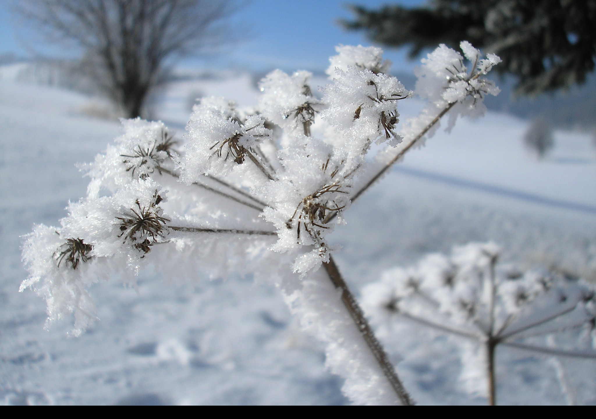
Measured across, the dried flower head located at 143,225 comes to 1.2 centimeters.
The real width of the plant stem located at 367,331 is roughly 0.3 centimeters.
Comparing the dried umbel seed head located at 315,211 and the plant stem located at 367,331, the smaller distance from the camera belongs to the dried umbel seed head.
